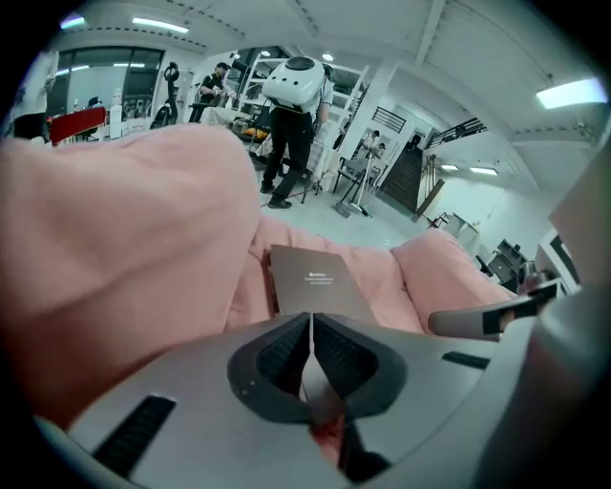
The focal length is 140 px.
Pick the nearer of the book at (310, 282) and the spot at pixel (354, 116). the book at (310, 282)
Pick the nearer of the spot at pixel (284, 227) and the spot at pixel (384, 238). the spot at pixel (284, 227)
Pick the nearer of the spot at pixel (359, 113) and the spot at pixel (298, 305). the spot at pixel (298, 305)
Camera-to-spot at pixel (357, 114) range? 1.76 meters
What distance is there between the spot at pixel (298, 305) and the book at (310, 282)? 0.04 meters
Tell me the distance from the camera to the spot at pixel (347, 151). 2.10 meters
